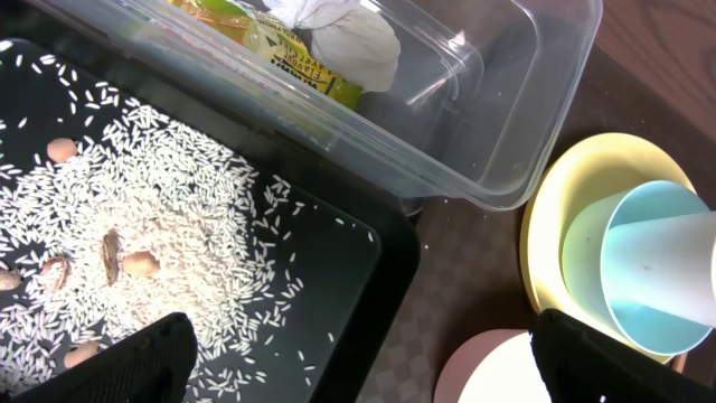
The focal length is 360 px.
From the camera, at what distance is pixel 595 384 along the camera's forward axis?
0.222 feet

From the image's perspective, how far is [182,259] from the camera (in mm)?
208

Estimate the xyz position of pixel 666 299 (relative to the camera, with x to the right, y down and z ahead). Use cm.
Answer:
(19.8, 6.2, 23.2)

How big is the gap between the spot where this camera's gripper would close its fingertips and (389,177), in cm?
13.4

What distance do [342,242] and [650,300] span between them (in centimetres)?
21.3

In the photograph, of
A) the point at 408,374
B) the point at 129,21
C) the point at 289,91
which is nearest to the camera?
the point at 289,91

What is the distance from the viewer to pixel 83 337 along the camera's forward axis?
19.3 centimetres

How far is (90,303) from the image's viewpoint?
19.4cm

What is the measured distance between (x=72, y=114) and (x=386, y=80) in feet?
0.59

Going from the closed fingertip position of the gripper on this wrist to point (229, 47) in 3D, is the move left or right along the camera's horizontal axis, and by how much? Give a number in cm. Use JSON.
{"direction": "left", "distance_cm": 4.9}

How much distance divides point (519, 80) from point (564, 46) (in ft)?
0.09

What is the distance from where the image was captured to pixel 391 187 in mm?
236

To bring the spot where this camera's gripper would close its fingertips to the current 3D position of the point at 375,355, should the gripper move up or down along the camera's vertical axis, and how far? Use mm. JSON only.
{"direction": "down", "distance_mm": 59}

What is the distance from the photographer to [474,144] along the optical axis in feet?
0.73

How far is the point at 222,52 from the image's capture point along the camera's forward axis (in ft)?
0.46

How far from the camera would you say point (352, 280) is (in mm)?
237

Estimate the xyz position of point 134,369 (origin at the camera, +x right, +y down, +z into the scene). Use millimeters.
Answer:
(-42, 31, 67)

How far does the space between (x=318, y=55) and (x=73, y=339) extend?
207mm

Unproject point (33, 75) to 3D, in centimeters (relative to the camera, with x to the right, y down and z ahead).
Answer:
(-17.9, -7.0, 19.6)

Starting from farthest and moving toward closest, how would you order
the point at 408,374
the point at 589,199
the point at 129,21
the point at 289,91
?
the point at 589,199 > the point at 408,374 > the point at 129,21 > the point at 289,91

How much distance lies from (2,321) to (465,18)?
0.32 metres

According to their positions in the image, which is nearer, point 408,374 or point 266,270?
point 266,270

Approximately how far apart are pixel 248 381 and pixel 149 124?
162 millimetres

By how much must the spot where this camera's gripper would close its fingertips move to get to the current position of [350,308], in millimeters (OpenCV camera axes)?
(-6, 34, 140)

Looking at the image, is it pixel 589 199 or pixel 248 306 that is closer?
pixel 248 306

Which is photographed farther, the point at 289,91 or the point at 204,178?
the point at 204,178

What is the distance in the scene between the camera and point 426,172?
0.16 meters
